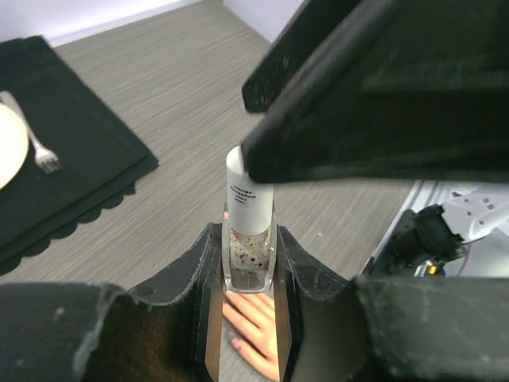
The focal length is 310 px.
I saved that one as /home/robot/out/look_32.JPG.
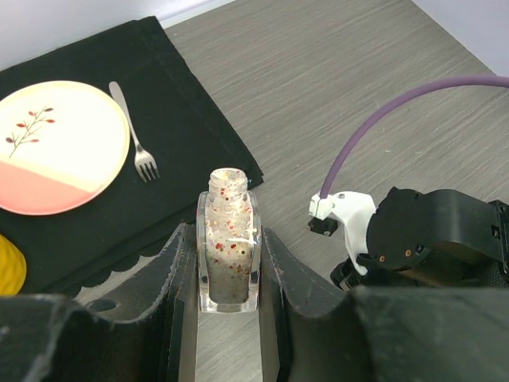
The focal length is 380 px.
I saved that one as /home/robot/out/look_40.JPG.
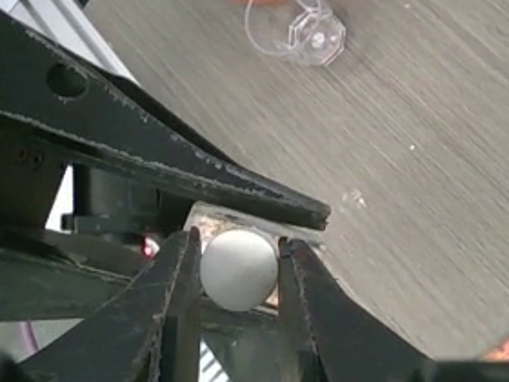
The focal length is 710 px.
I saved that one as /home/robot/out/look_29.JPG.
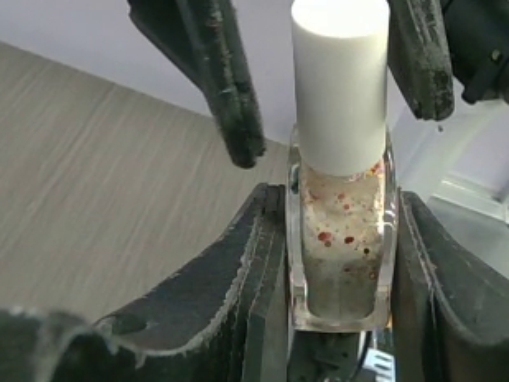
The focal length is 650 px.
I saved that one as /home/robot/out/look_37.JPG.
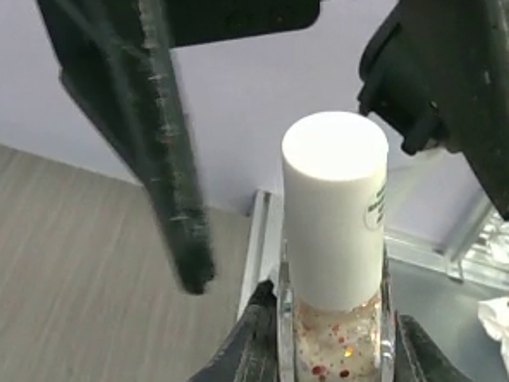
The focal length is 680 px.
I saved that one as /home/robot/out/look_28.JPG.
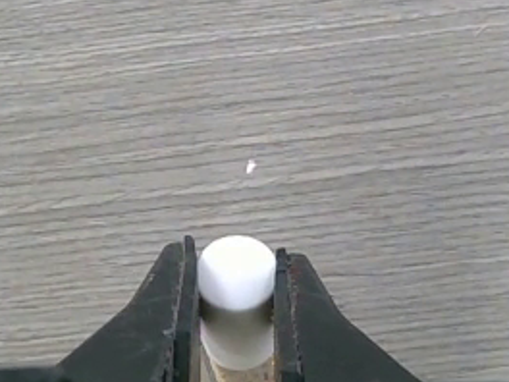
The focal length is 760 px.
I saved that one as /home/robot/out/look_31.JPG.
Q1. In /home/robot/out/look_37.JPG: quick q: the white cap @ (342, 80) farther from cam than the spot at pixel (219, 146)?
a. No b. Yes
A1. a

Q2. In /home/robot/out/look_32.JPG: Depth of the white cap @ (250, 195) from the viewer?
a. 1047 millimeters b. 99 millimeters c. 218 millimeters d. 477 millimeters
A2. b

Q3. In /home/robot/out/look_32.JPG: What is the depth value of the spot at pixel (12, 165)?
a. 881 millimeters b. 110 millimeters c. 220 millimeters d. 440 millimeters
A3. d

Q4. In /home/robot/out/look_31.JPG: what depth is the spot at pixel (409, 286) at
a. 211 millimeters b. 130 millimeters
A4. a

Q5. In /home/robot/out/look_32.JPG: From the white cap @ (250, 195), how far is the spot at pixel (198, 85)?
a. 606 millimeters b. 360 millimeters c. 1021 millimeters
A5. a

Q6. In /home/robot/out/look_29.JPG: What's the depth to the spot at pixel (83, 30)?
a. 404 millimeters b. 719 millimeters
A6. b

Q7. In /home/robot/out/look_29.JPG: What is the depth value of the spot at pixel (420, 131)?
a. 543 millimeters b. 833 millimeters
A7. a

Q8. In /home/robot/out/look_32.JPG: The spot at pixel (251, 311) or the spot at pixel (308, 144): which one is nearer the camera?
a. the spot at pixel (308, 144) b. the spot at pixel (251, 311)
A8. a

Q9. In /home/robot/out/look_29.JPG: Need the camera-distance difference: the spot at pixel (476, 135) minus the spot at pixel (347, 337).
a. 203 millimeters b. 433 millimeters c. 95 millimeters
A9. b

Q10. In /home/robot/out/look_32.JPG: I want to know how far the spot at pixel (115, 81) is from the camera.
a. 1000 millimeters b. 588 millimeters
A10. b

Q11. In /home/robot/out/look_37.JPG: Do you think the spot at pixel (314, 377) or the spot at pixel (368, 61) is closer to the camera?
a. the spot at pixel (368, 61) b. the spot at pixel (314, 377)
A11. a

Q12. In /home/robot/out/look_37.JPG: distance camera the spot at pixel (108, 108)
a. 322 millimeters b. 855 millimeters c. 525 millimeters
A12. b

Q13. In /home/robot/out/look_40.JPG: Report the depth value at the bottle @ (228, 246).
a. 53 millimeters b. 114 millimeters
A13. b

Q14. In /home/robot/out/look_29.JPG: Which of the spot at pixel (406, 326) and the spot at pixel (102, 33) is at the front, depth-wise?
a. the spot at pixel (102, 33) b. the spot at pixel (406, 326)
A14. b

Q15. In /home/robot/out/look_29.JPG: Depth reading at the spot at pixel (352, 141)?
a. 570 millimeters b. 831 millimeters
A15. a

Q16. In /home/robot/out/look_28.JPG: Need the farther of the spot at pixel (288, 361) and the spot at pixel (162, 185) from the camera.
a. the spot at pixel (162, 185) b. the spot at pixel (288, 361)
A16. b

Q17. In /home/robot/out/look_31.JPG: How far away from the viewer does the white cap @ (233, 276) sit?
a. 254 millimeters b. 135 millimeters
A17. b

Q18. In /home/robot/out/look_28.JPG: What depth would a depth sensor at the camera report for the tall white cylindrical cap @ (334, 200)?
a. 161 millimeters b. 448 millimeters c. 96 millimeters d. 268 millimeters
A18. c

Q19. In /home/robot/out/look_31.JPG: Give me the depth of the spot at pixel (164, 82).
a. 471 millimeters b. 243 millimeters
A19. b

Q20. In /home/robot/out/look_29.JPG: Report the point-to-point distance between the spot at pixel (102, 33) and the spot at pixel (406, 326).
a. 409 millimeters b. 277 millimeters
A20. a

